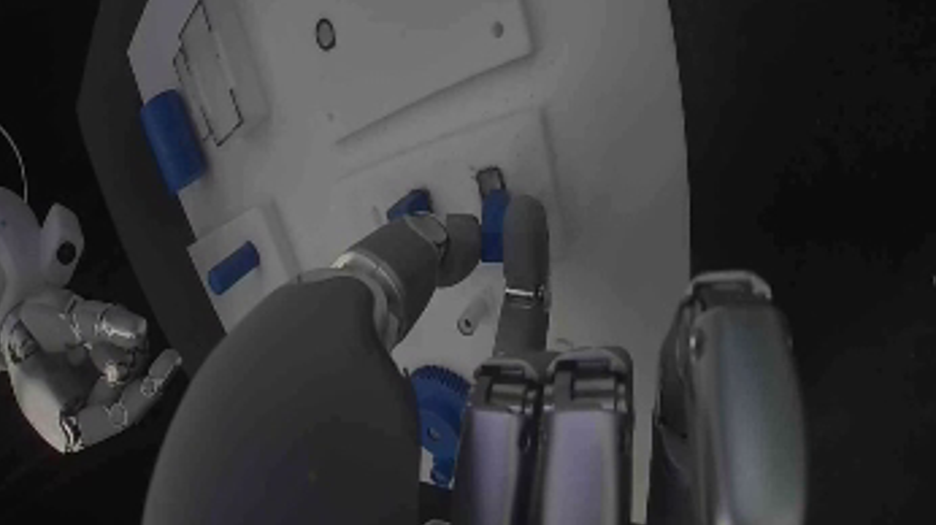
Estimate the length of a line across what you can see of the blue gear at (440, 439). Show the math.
Physical span ≈ 7.7 cm
Edges: (440, 369), (440, 485)
Apparent span = 485 − 369 = 116 px
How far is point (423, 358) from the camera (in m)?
0.23
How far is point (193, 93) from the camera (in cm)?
20.1
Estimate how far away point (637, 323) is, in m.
0.15
